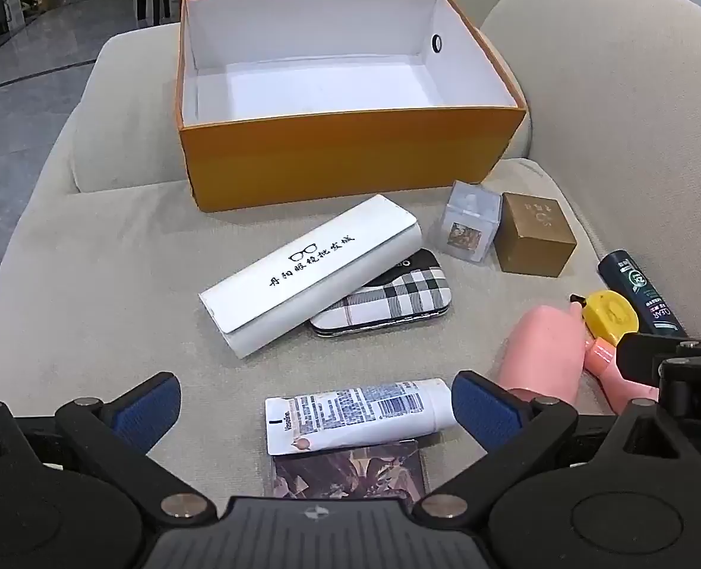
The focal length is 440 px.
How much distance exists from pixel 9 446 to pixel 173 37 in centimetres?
55.8

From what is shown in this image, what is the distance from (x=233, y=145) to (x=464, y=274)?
0.658 ft

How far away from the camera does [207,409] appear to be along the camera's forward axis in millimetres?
258

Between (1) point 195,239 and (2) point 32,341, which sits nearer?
(2) point 32,341

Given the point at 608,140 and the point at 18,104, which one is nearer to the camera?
the point at 608,140

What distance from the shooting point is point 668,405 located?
84 mm

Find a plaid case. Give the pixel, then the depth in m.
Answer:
(384, 301), 0.298 m

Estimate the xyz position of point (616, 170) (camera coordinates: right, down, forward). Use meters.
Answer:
(0.279, -0.114, 0.392)

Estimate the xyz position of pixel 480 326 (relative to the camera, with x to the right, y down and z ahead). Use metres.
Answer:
(0.095, 0.031, 0.315)

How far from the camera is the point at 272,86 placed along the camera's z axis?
44.5cm

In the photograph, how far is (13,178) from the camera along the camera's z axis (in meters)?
0.993

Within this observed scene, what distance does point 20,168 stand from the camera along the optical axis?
40.37 inches

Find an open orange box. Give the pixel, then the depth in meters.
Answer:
(349, 152), 0.340 meters

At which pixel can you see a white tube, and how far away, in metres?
(362, 411), 0.242 metres

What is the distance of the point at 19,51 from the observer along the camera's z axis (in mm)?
1801

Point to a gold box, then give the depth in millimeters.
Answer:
(533, 242), 326 millimeters

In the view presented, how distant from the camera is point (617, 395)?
268 mm

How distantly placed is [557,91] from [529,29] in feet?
0.401

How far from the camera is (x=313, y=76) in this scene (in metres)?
0.459

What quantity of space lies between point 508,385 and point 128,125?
442 mm

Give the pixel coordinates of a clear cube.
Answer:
(470, 227)

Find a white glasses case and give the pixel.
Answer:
(310, 274)
